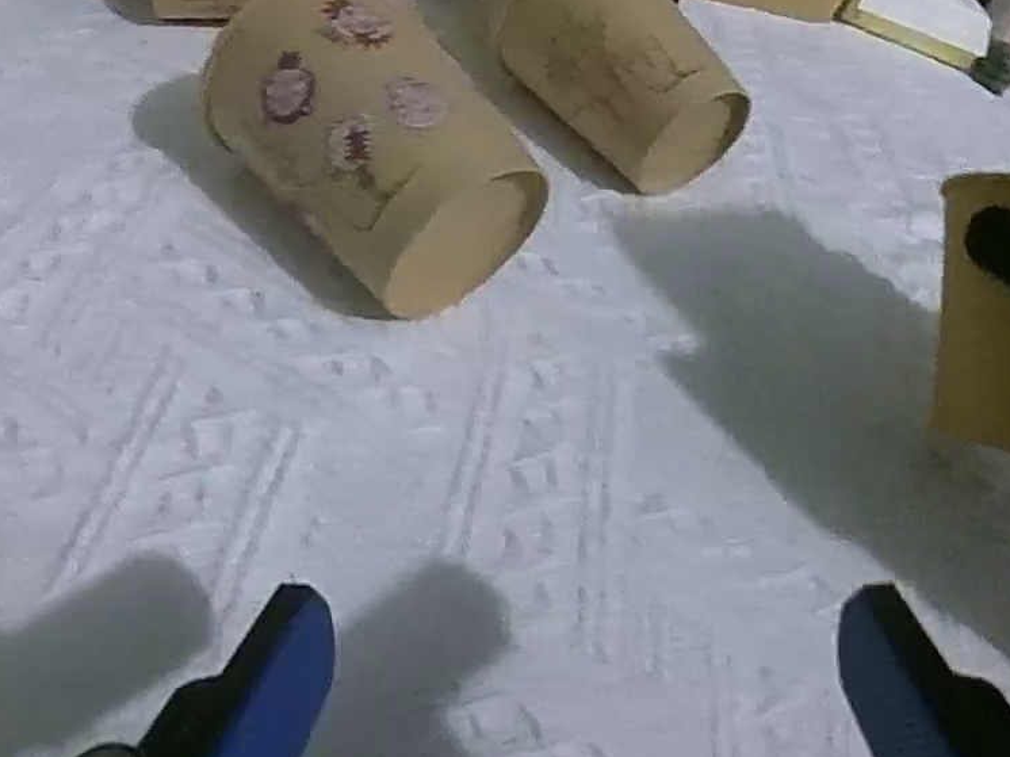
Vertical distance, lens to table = 16.2 centimetres.
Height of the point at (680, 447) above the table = 0.0 centimetres.
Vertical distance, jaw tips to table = 4.9 centimetres.
